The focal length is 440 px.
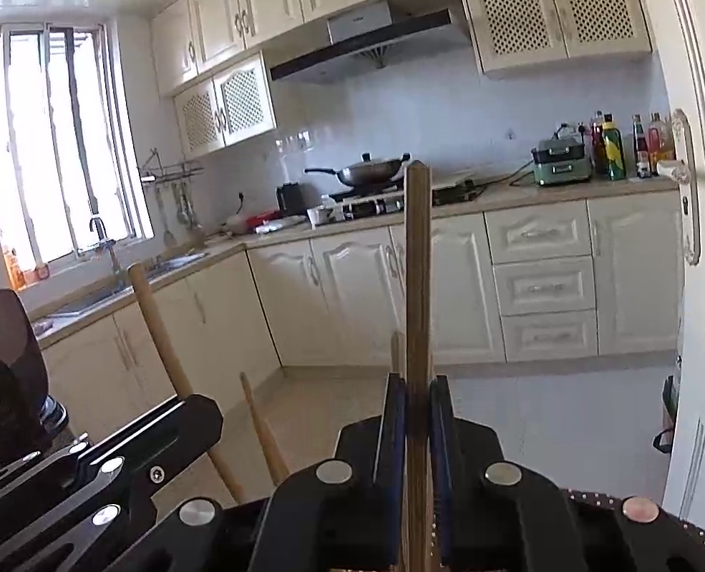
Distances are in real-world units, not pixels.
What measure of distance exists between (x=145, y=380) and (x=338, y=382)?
3.066 feet

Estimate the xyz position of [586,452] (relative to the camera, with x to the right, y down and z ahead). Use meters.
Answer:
(0.724, 0.539, 1.190)

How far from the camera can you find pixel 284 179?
8.197ft

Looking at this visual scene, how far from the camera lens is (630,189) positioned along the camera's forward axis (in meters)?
1.31

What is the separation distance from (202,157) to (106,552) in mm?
2751

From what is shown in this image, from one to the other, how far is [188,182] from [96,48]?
103.4cm

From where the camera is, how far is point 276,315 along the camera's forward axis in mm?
2211

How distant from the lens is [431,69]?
1930mm

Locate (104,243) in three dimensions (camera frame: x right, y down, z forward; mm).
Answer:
(-1220, -196, 1913)

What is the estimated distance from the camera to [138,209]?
2209 millimetres

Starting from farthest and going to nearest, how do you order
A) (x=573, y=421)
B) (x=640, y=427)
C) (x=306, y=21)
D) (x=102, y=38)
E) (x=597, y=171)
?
(x=102, y=38) > (x=306, y=21) > (x=597, y=171) > (x=573, y=421) > (x=640, y=427)

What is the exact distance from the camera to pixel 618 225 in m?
1.36

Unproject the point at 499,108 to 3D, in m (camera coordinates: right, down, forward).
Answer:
(0.669, -0.834, 1.862)

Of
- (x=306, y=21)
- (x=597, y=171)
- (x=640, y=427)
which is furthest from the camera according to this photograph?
(x=306, y=21)

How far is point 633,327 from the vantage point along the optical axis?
146.1cm

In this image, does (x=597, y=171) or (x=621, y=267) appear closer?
(x=621, y=267)

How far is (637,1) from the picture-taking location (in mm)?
1209

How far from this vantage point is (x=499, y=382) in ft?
5.71

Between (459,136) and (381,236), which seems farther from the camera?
(459,136)

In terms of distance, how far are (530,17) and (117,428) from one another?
224.2cm

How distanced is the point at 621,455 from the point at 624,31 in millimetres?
1582

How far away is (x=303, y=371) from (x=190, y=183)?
1291 mm

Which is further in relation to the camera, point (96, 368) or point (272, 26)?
point (272, 26)
